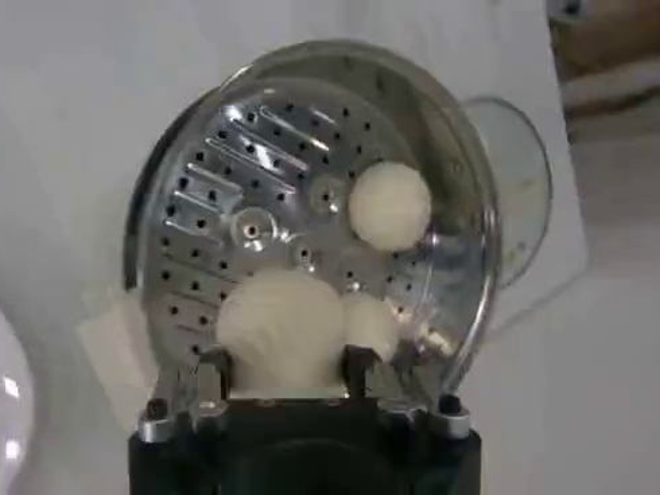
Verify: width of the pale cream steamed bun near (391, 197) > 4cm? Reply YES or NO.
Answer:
YES
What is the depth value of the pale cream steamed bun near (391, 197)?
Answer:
35.7cm
